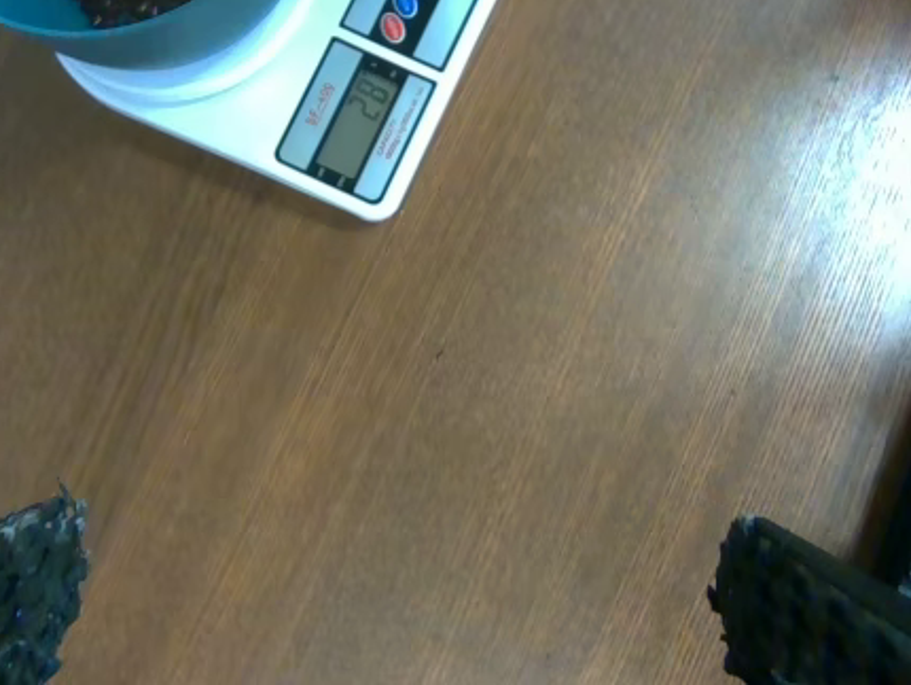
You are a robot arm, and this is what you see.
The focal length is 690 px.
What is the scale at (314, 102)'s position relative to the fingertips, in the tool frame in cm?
left: 4.7 centimeters, up: 1.4 centimeters and forward: 26.9 centimeters
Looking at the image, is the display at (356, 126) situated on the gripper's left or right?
left
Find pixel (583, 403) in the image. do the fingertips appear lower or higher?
lower
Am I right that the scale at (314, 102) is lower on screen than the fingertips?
no
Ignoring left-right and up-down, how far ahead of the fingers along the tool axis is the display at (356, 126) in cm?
26.3 centimeters
